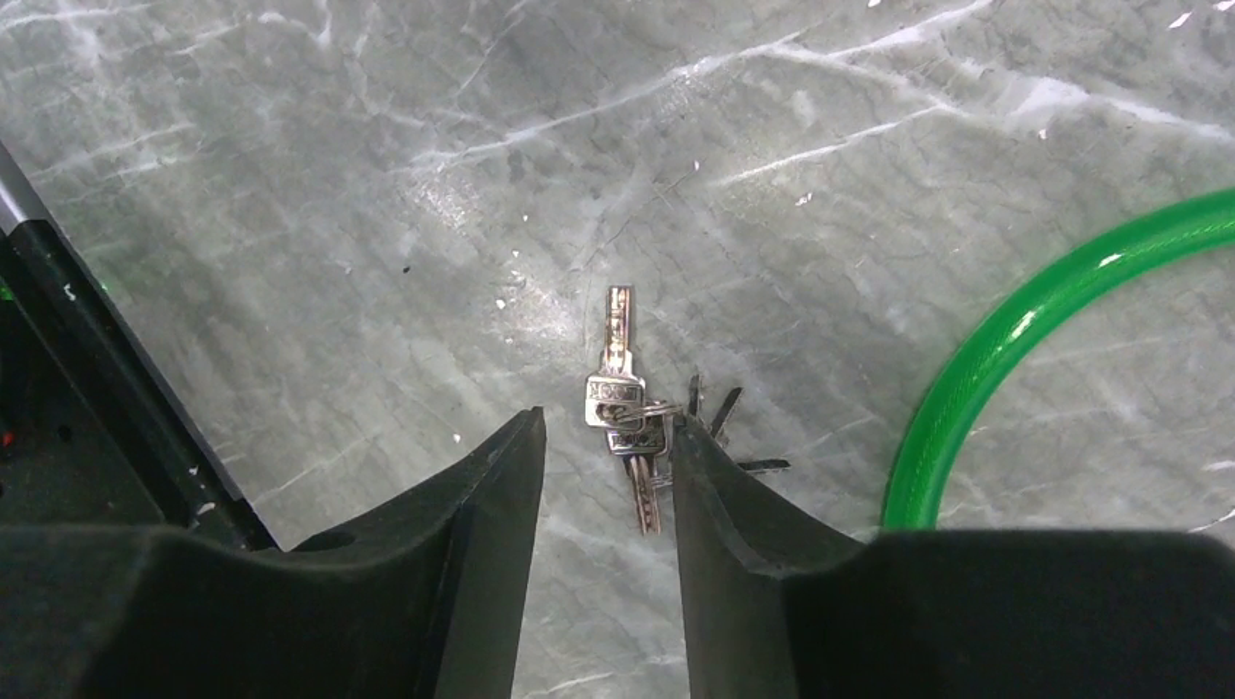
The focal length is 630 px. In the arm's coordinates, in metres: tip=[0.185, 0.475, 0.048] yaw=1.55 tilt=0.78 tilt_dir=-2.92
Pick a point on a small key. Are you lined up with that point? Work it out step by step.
Small key: pixel (615, 386)
Spot straight below the gripper: (634, 398)
Gap right in the picture ~ -0.005 m
Gap up in the picture ~ 0.004 m
Picture right, in the arm's axes = (cos(yaw), sin(yaw)) = (cos(1.55), sin(1.55)) = (0.021, 1.000)
Picture up, in the arm's axes = (-sin(yaw), cos(yaw)) = (-1.000, 0.021)
Move = gap right * picture right + gap up * picture up = -0.005 * (0.021, 1.000) + 0.004 * (-1.000, 0.021) = (-0.004, -0.005) m
Goal = tip + move = (0.185, 0.475) + (-0.004, -0.005) = (0.181, 0.470) m
Distance to move = sqrt((-0.004)**2 + (-0.005)**2) = 0.006 m
Lined up (within 0.02 m)? 0.006 < 0.02, so yes
